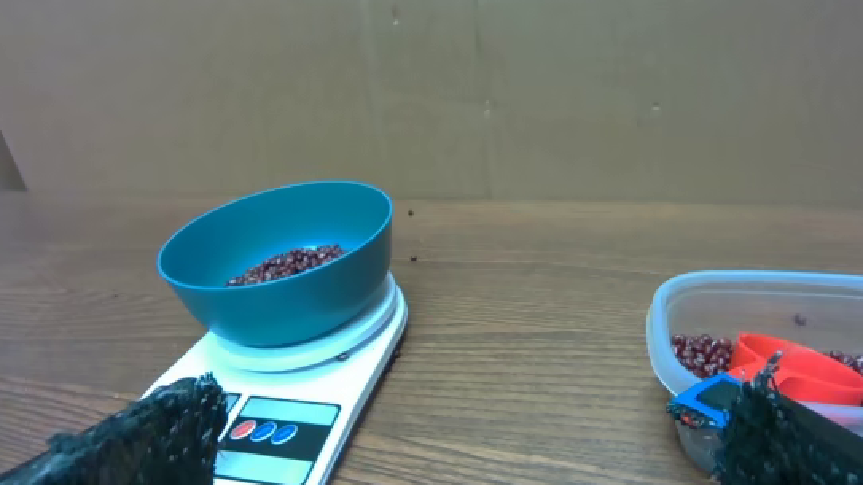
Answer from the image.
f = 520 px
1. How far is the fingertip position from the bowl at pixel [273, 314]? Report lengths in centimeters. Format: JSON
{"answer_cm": 26.3}
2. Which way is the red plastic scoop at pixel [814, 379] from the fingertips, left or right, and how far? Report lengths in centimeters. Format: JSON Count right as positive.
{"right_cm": 17.7}
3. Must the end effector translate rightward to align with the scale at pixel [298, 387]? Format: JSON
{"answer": false}
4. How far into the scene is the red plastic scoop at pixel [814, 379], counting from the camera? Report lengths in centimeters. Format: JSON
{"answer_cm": 27.2}
